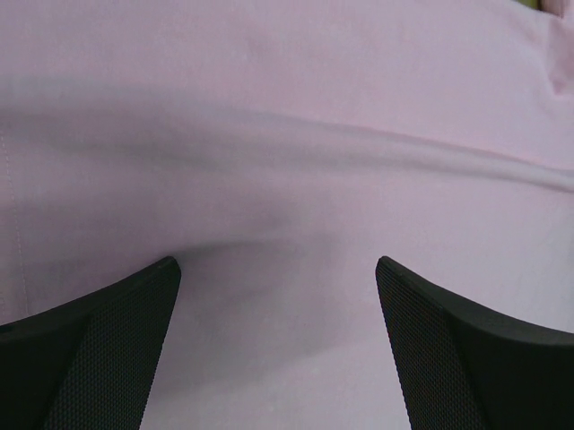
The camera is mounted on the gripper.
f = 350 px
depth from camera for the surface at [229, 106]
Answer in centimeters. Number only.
15.3
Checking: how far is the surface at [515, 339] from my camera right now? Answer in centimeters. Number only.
6.2
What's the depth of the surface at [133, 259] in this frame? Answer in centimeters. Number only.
14.3
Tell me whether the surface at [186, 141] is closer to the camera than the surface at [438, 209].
Yes
